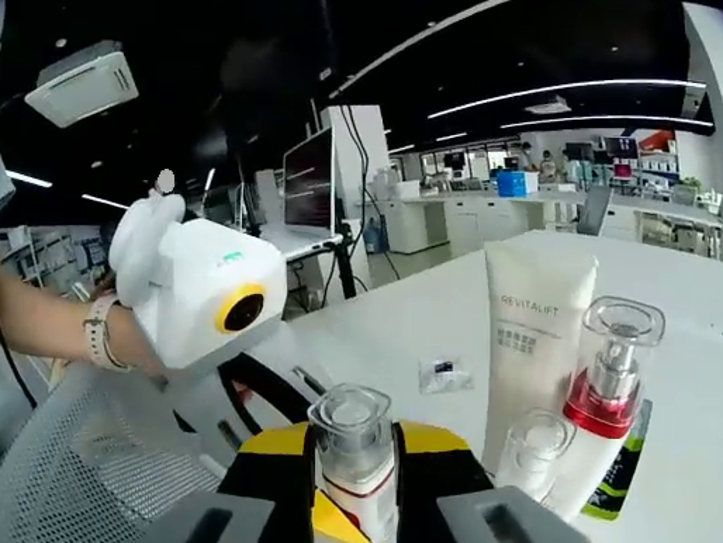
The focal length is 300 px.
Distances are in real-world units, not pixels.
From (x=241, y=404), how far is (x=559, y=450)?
153mm

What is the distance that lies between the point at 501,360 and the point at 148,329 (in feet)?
0.568

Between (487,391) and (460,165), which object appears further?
(460,165)

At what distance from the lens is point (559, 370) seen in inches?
4.36

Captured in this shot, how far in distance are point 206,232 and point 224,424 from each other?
9.2 centimetres

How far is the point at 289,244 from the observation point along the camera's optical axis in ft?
2.156

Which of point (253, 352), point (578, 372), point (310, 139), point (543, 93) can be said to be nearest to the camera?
point (578, 372)

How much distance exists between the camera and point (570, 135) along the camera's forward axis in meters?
3.898

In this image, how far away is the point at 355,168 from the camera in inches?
165.62

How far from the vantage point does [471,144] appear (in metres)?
5.096

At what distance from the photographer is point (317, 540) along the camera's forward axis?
147 mm

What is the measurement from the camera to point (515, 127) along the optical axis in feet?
15.281

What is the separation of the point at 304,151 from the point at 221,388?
679mm

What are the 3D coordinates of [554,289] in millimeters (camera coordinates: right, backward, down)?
(85, -110, 6)

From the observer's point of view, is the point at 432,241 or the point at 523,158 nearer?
the point at 432,241

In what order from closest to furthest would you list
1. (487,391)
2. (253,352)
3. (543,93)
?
(253,352), (487,391), (543,93)

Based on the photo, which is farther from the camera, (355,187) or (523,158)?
(523,158)

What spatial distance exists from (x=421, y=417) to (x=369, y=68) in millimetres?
4095

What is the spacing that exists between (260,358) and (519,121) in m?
5.998

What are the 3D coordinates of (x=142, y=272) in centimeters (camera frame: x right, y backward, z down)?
(-9.3, -10.1, -0.1)

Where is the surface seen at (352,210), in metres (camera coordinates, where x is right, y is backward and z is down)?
(-0.133, -4.321, -0.905)

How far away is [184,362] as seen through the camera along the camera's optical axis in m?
0.110

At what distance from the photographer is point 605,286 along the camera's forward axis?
1.463 ft
